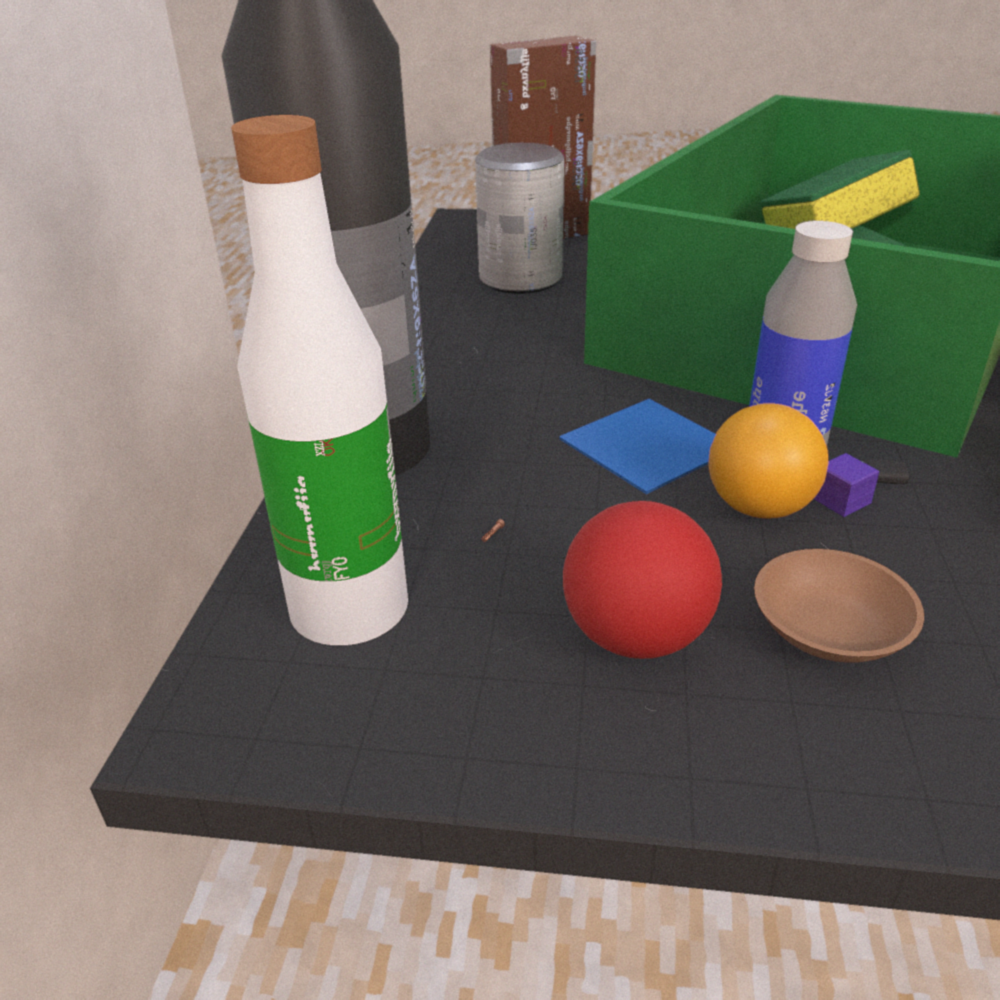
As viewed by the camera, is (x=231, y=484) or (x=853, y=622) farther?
(x=231, y=484)

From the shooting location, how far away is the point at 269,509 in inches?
16.05

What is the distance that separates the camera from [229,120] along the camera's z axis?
387.9 centimetres

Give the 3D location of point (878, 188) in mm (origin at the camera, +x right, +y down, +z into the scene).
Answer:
(319, -262, 764)

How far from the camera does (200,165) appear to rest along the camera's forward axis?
12.657 feet

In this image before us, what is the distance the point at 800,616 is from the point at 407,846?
0.703 ft

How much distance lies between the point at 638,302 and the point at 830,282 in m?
0.152

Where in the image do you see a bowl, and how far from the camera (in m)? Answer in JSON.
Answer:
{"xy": [838, 605], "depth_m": 0.447}

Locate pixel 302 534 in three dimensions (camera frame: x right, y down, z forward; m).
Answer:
(-0.087, 0.015, 0.401)

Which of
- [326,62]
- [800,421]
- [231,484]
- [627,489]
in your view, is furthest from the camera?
[231,484]

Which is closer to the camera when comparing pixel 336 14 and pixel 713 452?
pixel 336 14

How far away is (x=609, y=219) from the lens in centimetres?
60.8

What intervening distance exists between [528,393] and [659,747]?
31.8cm

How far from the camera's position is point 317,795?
36.7 centimetres

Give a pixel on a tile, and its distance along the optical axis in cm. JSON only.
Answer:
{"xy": [644, 445], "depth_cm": 57.6}

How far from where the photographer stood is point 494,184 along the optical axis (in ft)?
2.424

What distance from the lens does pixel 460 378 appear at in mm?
662

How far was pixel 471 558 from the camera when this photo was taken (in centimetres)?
49.0

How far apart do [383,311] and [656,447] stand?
0.193 metres
